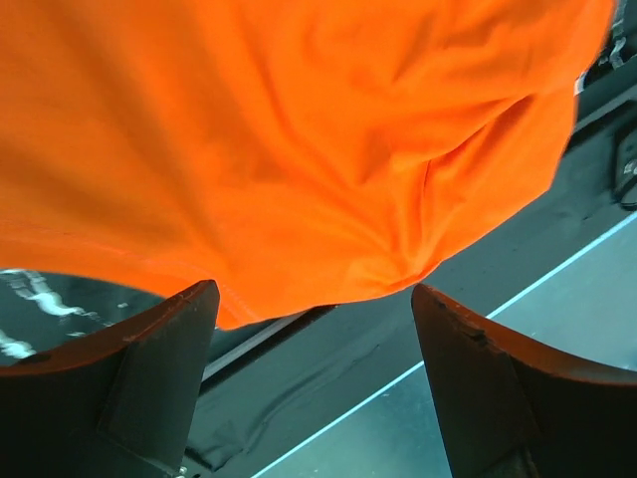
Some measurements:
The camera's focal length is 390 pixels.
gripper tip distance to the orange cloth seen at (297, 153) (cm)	9
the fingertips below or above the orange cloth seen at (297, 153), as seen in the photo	below
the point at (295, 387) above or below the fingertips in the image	below
